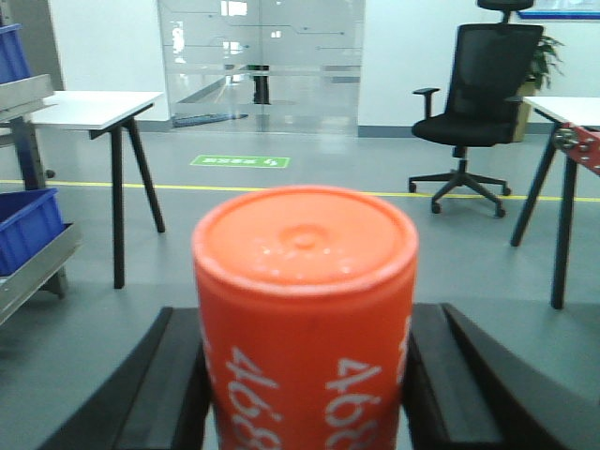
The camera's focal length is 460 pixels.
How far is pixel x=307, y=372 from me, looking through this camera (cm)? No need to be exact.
Estimated at 8 cm.

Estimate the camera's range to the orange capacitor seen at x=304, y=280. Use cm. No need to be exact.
7 cm.

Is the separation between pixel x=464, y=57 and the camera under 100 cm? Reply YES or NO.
NO

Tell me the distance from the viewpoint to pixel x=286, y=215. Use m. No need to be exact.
0.09 m from the camera.

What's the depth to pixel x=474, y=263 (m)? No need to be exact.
Somewhere near 2.16 m.

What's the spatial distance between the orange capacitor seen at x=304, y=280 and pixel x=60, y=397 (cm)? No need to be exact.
Approximately 166 cm.

